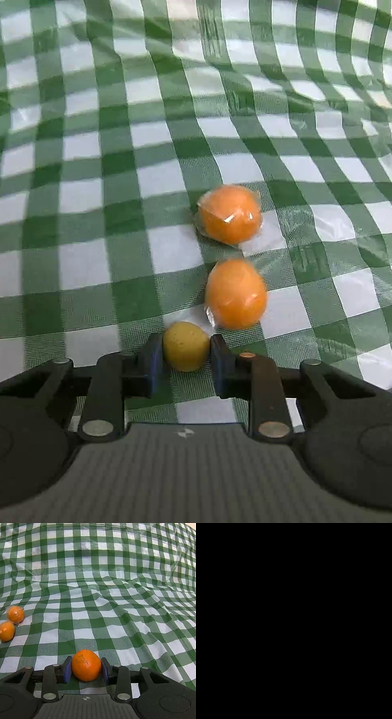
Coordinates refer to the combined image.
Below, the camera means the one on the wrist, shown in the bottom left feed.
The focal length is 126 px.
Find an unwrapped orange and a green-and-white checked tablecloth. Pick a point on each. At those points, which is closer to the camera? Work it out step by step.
Unwrapped orange: pixel (86, 665), depth ~ 12.0 cm
Green-and-white checked tablecloth: pixel (105, 585), depth ~ 38.0 cm
Depths: 12.0 < 38.0
Answer: unwrapped orange
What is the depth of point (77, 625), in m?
0.23
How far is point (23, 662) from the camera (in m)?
0.16
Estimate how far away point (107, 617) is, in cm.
25.2
